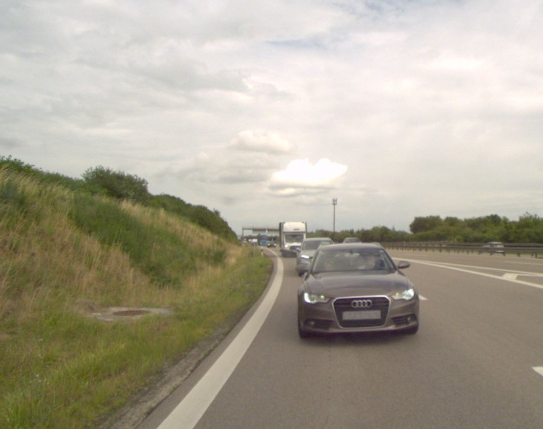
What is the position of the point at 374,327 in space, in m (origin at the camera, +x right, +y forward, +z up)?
(1.51, 6.10, -1.62)

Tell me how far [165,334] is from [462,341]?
5291mm

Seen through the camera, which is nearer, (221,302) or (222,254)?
(221,302)

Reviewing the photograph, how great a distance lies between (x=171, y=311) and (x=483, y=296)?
8.23 metres

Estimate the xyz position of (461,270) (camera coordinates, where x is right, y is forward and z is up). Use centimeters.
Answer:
(883, 1915, -255)

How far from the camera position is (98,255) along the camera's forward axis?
16.2m

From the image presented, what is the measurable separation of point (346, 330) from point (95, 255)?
11636mm

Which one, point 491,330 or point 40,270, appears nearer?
point 491,330

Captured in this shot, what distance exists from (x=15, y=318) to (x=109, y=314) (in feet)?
6.78

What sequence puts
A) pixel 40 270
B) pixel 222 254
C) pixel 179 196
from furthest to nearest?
pixel 179 196, pixel 222 254, pixel 40 270

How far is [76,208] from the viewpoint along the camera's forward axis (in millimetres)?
21331

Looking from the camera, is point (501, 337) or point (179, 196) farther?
point (179, 196)

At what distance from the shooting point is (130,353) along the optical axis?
7115 mm

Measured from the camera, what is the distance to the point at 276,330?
8.32 m

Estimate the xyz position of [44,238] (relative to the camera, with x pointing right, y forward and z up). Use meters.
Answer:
(-6.71, 15.00, -0.80)

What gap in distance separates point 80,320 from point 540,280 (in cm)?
1348

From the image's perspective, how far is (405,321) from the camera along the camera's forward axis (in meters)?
6.05

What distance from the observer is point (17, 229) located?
560 inches

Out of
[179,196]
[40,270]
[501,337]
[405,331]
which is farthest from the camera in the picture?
[179,196]

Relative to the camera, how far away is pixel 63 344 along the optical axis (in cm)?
834

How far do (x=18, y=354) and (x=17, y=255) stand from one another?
5.36 m

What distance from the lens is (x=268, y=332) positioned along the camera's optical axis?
814 cm

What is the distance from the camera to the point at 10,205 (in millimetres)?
14842
